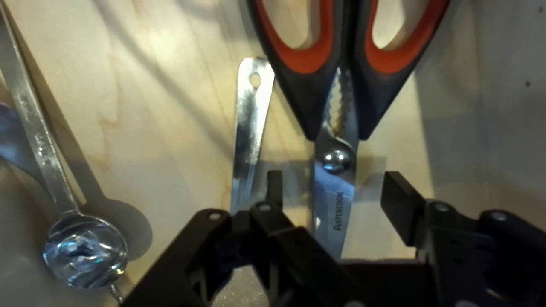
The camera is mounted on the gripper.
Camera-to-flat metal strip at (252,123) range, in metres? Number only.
0.167
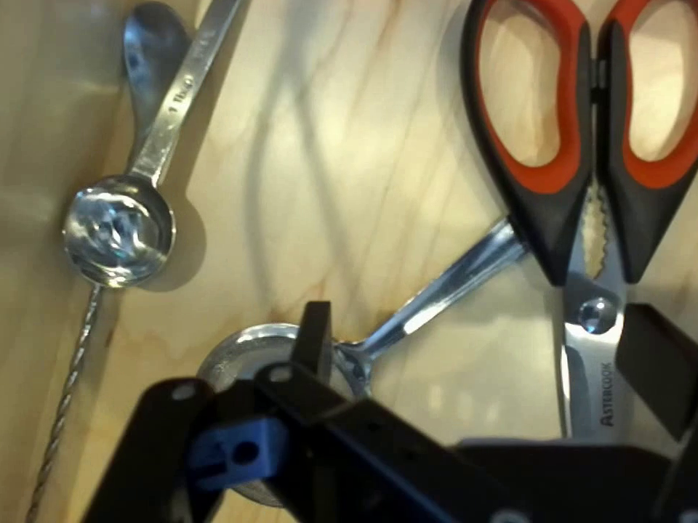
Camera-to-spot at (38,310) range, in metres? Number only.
0.219
